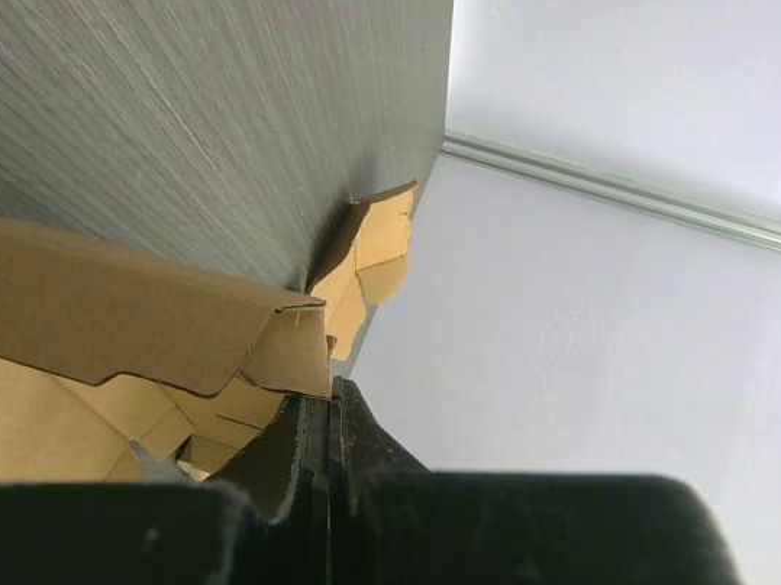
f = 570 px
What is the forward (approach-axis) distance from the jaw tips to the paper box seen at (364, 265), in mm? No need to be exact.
301 mm
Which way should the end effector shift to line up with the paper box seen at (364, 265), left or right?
right
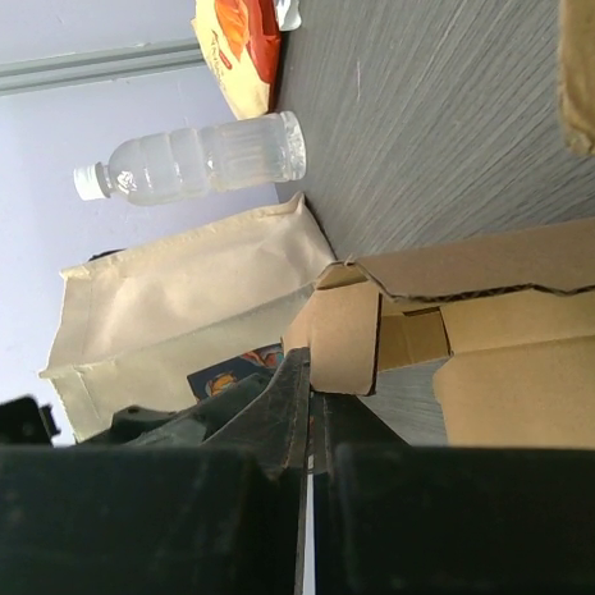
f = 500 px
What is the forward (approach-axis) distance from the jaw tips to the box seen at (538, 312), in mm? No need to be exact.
26 mm
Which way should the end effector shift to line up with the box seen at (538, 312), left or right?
right
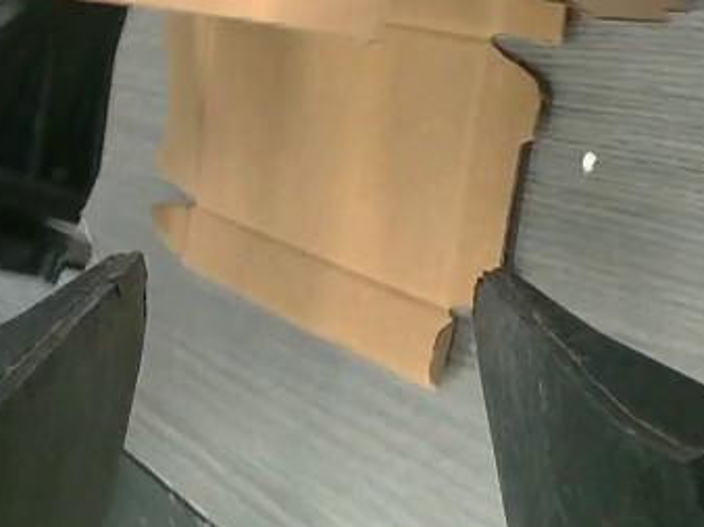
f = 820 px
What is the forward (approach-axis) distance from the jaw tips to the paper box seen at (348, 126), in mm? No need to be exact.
105 mm
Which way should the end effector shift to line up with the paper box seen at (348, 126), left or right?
right
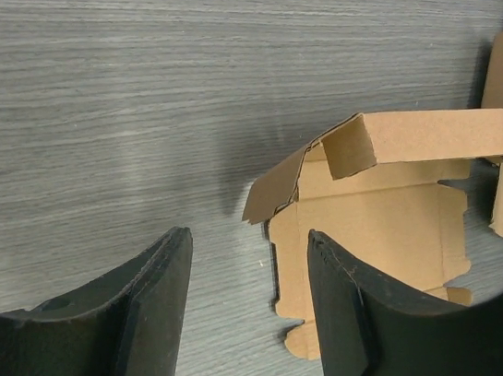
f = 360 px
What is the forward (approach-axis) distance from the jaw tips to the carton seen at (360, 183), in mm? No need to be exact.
85 mm
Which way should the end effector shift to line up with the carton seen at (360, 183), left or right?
right
